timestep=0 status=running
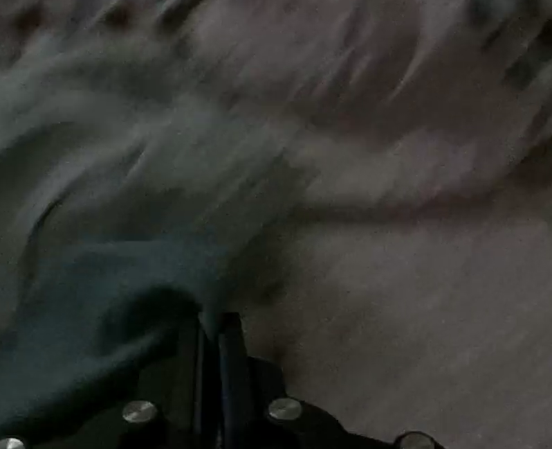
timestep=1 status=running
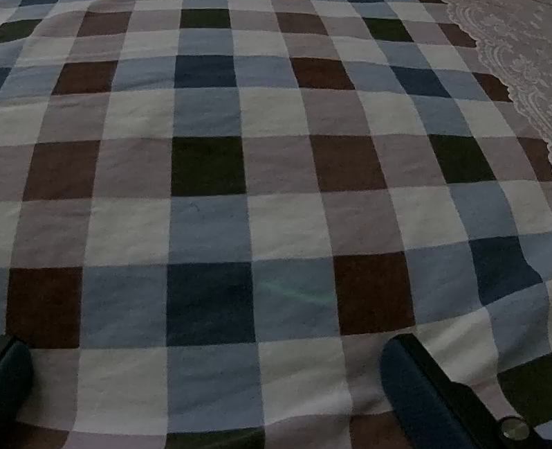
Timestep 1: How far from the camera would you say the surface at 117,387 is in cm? About 9.9 centimetres from the camera.
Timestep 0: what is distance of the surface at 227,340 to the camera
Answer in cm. That's 10.4 centimetres.
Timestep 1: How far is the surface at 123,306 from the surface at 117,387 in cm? Roughly 2.3 centimetres in a straight line.
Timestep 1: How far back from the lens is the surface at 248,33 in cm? Its depth is about 18.9 centimetres.
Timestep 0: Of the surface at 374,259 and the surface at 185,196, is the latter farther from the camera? no
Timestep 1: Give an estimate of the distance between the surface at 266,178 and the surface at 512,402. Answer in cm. Straight line: 10.7 centimetres.
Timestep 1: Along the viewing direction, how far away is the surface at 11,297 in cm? That's 10.5 centimetres.
